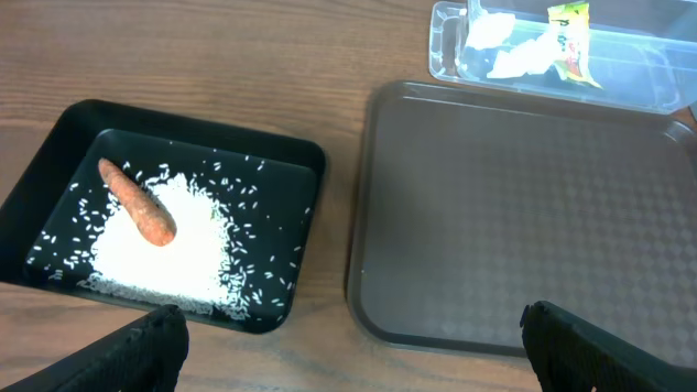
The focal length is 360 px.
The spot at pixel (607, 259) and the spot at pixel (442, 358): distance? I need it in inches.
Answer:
~8.2in
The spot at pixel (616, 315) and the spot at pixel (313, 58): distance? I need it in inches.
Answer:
~17.4in
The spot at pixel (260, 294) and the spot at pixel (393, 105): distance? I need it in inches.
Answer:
~10.4in
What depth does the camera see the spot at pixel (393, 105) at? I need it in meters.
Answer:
~0.433m
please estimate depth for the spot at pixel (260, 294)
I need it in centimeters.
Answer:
~33.6cm
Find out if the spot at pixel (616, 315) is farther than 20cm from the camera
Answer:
yes
